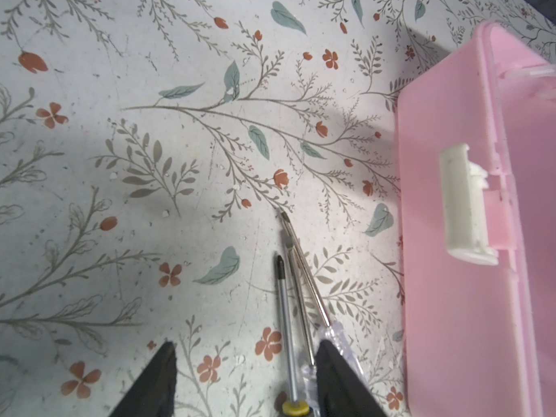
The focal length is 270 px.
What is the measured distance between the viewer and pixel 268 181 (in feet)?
0.578

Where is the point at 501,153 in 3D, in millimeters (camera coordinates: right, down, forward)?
(129, -30, 176)

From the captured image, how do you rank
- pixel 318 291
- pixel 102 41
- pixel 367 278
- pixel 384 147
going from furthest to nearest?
pixel 384 147, pixel 367 278, pixel 318 291, pixel 102 41

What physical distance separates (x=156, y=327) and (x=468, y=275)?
0.591 feet

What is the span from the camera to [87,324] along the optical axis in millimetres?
115

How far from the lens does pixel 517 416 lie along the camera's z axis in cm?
14.9

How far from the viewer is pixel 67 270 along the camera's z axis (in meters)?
0.114

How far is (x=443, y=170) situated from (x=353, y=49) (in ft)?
0.477

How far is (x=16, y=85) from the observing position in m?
0.113

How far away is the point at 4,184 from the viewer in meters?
0.107

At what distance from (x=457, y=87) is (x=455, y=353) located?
0.529ft

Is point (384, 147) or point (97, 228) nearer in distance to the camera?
point (97, 228)

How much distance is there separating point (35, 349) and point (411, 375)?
22.3cm

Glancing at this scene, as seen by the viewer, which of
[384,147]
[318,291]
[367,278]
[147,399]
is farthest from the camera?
[384,147]

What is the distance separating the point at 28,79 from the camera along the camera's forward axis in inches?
4.58

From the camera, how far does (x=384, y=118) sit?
0.245 m

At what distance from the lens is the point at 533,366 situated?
0.152 meters

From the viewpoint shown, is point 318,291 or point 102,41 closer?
point 102,41

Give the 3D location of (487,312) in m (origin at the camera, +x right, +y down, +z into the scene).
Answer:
(0.114, 0.053, 0.167)

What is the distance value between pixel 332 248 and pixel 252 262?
0.201 feet

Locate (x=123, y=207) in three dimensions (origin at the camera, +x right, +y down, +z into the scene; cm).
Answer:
(-7.8, -0.1, 13.0)

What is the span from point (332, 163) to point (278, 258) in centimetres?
8.1

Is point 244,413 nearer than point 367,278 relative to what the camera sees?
Yes
